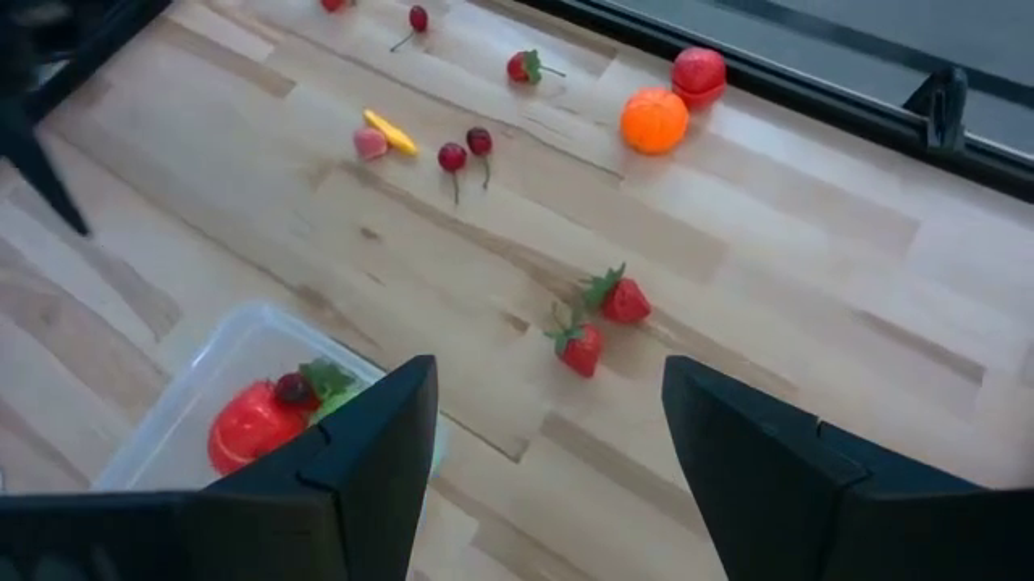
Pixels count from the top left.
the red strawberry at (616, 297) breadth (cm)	3.1
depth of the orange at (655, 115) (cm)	40.5
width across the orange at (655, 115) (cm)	5.2
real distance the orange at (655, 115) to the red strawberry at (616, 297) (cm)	15.2
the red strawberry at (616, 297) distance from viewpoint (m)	0.359
